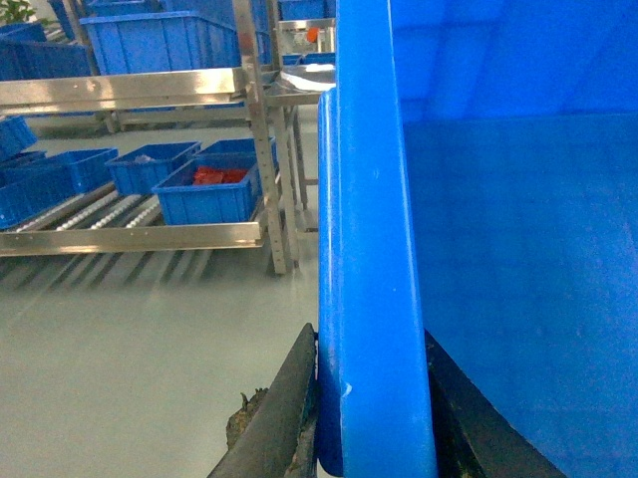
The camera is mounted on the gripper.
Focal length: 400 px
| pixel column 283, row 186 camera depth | 169.4 cm |
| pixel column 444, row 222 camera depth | 25.9 cm |
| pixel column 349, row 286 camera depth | 7.8 cm |
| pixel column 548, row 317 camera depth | 23.2 cm |
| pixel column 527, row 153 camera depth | 27.3 cm |
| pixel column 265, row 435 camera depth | 6.7 cm |
